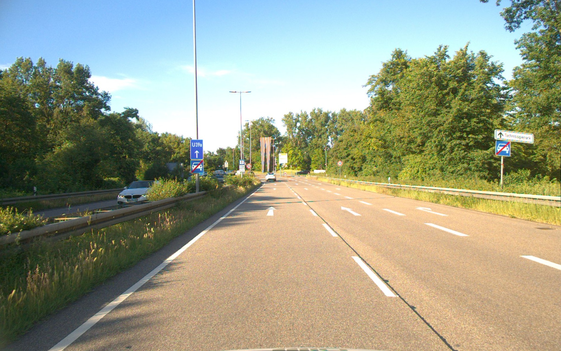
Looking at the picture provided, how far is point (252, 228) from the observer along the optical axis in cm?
1363

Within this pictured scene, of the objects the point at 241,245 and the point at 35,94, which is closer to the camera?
the point at 241,245

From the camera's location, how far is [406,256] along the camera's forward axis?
9.05 meters

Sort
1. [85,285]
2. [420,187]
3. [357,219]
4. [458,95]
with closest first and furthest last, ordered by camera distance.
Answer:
1. [85,285]
2. [357,219]
3. [420,187]
4. [458,95]

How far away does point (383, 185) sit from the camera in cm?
3843

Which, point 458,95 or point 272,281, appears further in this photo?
point 458,95

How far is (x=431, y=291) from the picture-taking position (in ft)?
21.1

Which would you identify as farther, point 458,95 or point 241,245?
point 458,95

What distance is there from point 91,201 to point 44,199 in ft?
20.0

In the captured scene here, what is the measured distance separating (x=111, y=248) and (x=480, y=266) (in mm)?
6365

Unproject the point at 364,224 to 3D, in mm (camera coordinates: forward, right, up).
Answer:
(14750, 2490, -1555)

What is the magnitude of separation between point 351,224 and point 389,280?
7.88 meters

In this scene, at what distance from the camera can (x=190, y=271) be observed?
755 cm

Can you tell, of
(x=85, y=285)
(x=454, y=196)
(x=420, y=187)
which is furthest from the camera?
(x=420, y=187)

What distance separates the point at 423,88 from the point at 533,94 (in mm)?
6922

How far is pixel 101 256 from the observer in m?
7.01

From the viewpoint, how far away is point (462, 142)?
30.1 meters

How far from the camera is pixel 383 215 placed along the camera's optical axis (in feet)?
59.2

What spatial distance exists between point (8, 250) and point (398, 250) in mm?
7003

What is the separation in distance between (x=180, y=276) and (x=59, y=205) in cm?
2422

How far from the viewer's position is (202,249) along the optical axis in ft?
32.0

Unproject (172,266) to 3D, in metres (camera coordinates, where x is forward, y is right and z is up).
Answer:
(7.97, -1.91, -1.51)

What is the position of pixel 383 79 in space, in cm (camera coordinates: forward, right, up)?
(5343, 1116, 999)
